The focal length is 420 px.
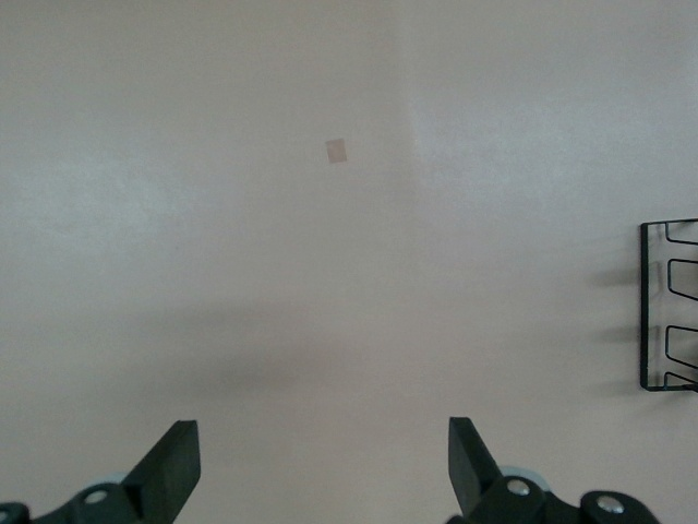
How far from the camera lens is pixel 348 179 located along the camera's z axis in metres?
0.56

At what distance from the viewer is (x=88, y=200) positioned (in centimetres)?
57.3

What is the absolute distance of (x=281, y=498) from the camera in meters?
0.60

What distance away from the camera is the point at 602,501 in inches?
3.79

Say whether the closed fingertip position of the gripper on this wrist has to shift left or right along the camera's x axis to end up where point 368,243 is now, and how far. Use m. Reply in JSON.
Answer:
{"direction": "right", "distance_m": 0.031}

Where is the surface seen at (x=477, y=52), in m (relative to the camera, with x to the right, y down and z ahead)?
(0.159, -0.273, 0.536)

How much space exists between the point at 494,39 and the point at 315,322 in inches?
17.09

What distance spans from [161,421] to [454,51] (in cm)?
64.2

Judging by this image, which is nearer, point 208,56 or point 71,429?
point 208,56

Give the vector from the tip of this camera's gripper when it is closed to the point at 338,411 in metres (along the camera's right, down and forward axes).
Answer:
(-0.009, 0.139, 0.425)

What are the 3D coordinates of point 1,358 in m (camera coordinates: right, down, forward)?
(-0.501, 0.131, 0.599)

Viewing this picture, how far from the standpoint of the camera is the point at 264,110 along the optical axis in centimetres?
55.3

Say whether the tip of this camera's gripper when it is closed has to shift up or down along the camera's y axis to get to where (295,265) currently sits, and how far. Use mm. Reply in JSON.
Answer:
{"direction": "up", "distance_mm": 64}

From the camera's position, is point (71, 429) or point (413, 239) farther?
point (71, 429)

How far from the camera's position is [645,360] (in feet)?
1.85

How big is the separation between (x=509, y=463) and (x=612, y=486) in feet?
0.48

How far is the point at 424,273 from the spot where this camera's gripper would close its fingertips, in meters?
0.42

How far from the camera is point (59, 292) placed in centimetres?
58.7

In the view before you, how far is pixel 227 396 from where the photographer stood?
593mm

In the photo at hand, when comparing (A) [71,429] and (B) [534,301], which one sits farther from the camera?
(A) [71,429]

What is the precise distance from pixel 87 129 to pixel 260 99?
9.35 inches

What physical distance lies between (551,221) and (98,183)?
60.9 centimetres

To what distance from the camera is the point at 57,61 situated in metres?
0.56

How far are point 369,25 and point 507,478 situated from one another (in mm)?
562

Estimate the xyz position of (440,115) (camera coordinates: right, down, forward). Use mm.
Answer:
(113, -196, 546)
